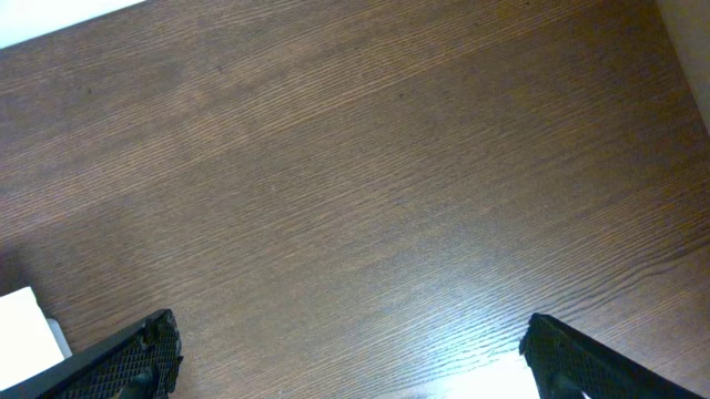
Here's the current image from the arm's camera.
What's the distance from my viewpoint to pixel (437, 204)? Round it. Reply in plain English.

The distance from the camera to pixel (437, 204) is 13 inches.

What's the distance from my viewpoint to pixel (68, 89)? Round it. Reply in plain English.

The distance from the camera to pixel (68, 89) is 12 inches.

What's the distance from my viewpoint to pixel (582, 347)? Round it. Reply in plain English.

The distance from the camera to pixel (582, 347) is 3 inches.

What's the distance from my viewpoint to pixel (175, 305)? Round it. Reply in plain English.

The distance from the camera to pixel (175, 305) is 12 inches.

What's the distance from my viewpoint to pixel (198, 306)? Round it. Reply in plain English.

The distance from the camera to pixel (198, 306) is 12 inches.

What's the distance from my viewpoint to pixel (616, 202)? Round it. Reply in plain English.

The distance from the camera to pixel (616, 202) is 14 inches.

